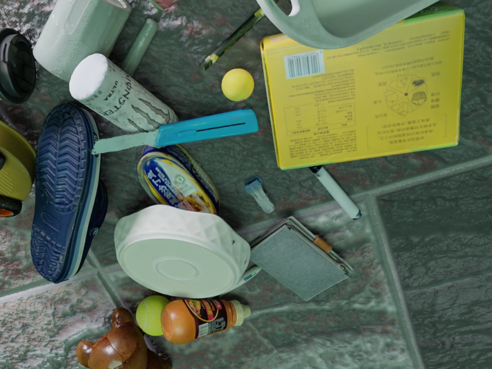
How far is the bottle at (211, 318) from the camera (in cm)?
74.6
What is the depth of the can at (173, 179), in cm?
66.5
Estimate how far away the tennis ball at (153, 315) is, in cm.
78.0
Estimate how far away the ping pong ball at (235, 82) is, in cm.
58.8
